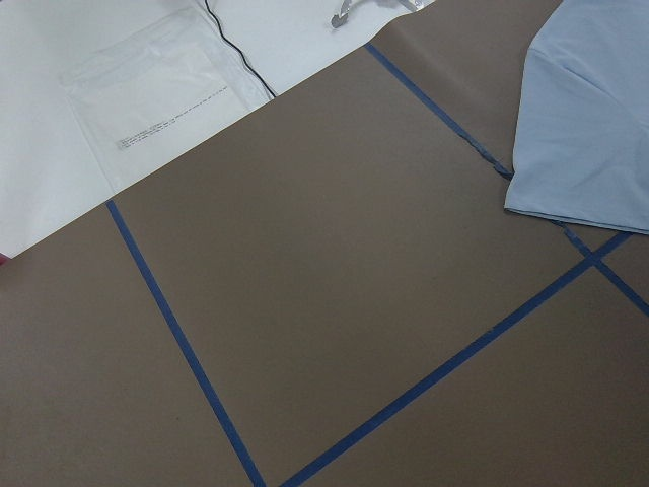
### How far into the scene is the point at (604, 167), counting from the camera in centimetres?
Approximately 52.8cm.

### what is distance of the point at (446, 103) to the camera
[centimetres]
About 59.2cm from the camera.

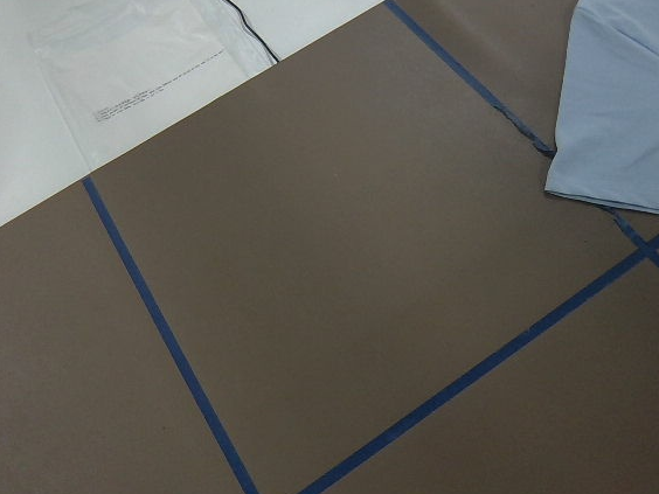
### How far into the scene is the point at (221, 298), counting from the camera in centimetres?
Approximately 51.7cm.

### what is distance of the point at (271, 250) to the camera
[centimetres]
About 53.1cm from the camera.

